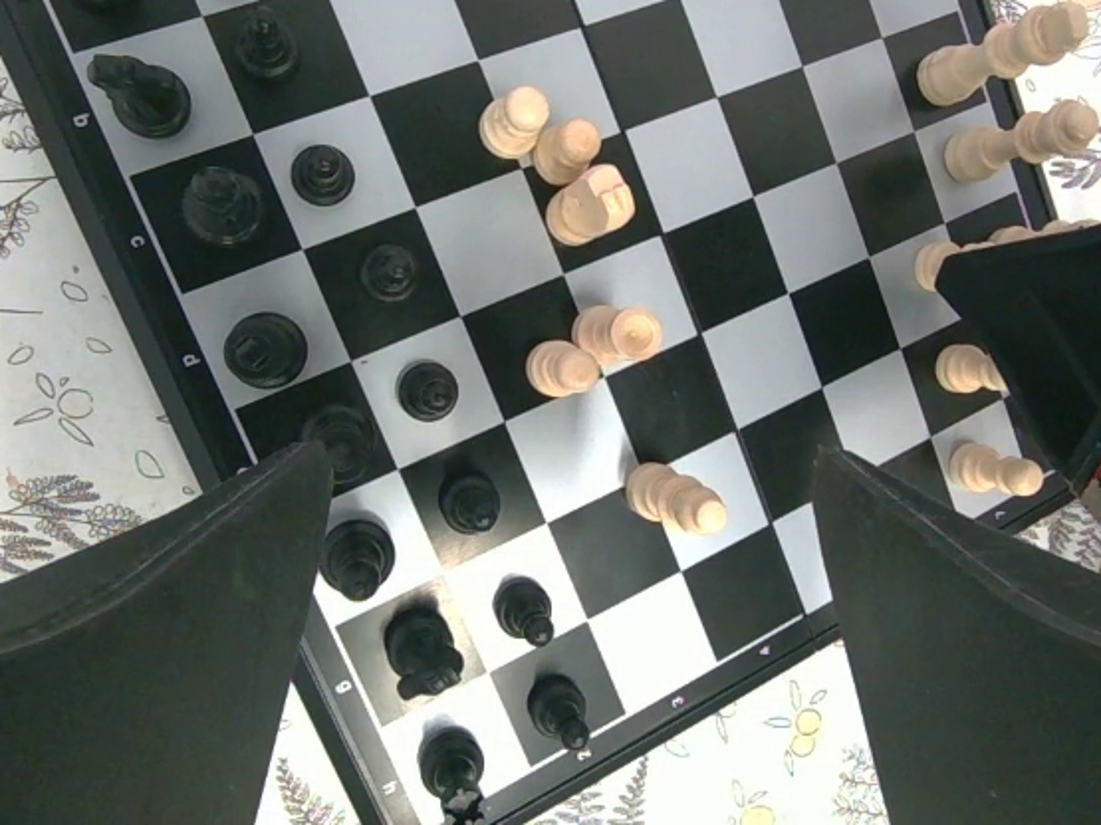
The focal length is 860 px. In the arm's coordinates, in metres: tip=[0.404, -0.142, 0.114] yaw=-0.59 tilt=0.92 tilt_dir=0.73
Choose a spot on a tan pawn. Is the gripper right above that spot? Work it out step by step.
Tan pawn: at (516, 116)
Going straight down, the gripper lands at: (479, 427)
Gap right in the image ≈ 0.003 m
Gap up in the image ≈ 0.079 m
Image right, in the arm's axes = (cos(yaw), sin(yaw)) = (cos(-0.59), sin(-0.59)) = (0.831, -0.556)
Image up, in the arm's axes = (-sin(yaw), cos(yaw)) = (0.556, 0.831)
Move = gap right · image right + gap up · image up = 0.003 · (0.831, -0.556) + 0.079 · (0.556, 0.831) = (0.046, 0.064) m
New position = tip + move = (0.404, -0.142) + (0.046, 0.064) = (0.450, -0.078) m
Length of the move = √(0.046² + 0.064²) = 0.079 m
Lined up (within 0.02 m)? 0.079 ≥ 0.02, so no
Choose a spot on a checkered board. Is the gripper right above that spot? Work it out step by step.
Checkered board: at (721, 6)
Going straight down, the gripper lands at: (479, 427)
Gap right in the image ≈ 0.072 m
Gap up in the image ≈ 0.125 m
Image right, in the arm's axes = (cos(yaw), sin(yaw)) = (cos(-0.59), sin(-0.59)) = (0.831, -0.556)
Image up, in the arm's axes = (-sin(yaw), cos(yaw)) = (0.556, 0.831)
Move = gap right · image right + gap up · image up = 0.072 · (0.831, -0.556) + 0.125 · (0.556, 0.831) = (0.129, 0.064) m
New position = tip + move = (0.404, -0.142) + (0.129, 0.064) = (0.533, -0.078) m
Length of the move = √(0.129² + 0.064²) = 0.144 m
Lined up (within 0.02 m)? 0.144 ≥ 0.02, so no
